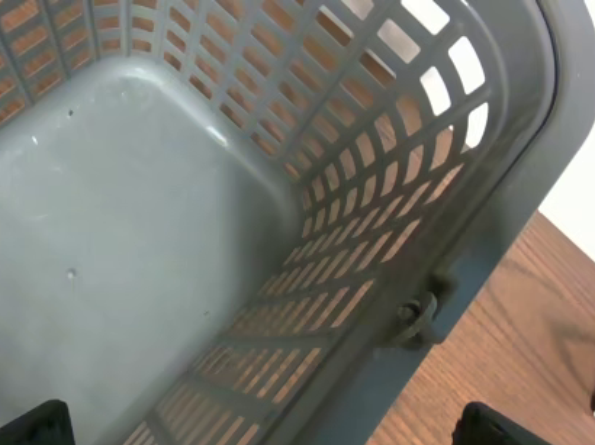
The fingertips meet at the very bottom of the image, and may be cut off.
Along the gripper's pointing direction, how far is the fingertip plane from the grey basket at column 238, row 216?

Counting only the direction the gripper points, the grey basket at column 238, row 216 is ahead of the jaw tips by 312 millimeters.

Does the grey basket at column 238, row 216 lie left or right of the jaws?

Relative to the gripper, the grey basket at column 238, row 216 is on the left.

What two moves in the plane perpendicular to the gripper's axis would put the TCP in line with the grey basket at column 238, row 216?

To line the gripper up with the grey basket at column 238, row 216 in its own frame, it should move 20 millimeters left and 72 millimeters down.

